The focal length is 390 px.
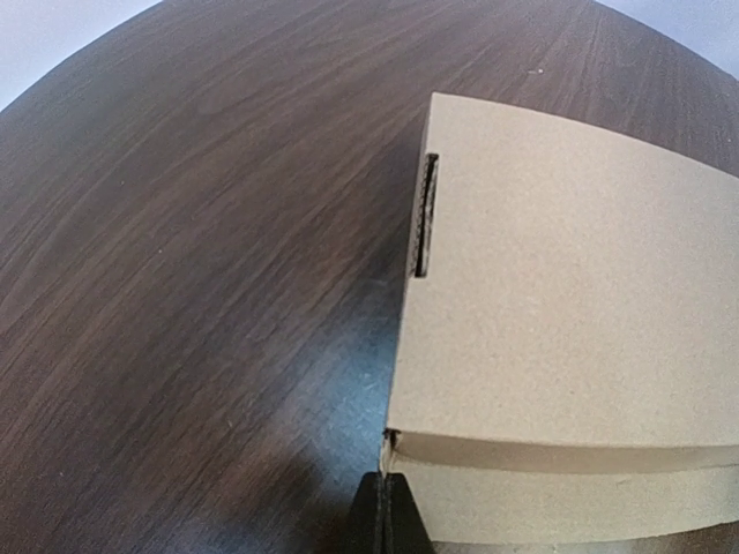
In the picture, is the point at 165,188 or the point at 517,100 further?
the point at 517,100

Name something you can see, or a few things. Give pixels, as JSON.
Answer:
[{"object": "flat brown corrugated-cardboard box", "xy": [566, 312]}]

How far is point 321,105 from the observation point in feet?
0.630

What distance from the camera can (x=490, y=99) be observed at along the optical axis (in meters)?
0.204

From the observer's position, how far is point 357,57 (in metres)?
0.222

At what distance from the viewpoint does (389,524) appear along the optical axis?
0.224 feet

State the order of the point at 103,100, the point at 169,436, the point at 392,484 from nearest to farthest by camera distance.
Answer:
1. the point at 392,484
2. the point at 169,436
3. the point at 103,100

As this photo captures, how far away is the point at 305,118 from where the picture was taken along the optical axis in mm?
186

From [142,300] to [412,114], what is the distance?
15.8 cm

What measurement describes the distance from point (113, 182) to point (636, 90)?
372 mm

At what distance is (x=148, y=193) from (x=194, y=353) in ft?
0.287

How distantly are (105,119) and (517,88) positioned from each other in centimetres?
26.4

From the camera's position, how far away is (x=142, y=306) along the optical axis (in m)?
0.129

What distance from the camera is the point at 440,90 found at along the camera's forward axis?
0.674ft

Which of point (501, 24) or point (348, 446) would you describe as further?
point (501, 24)

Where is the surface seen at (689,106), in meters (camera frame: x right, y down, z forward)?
(0.282, -0.165, 0.246)

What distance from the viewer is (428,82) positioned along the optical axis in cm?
20.9

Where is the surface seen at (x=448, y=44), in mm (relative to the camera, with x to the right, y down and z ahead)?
(50, -177, 239)
